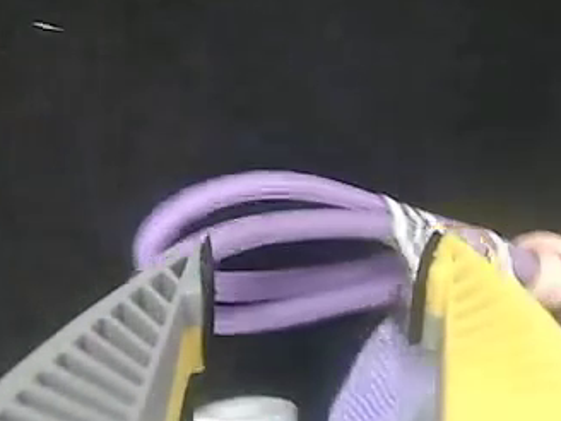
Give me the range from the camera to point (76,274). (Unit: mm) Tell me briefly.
Somewhere near 166 mm.
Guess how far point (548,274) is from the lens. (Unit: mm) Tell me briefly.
Depth: 170 mm.
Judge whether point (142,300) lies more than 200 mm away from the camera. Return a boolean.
false
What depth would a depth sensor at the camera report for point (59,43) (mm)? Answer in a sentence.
It's roughly 167 mm from the lens.
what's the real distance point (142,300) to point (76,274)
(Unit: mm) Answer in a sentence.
My estimate is 52 mm.
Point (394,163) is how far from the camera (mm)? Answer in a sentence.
It's roughly 181 mm from the lens.
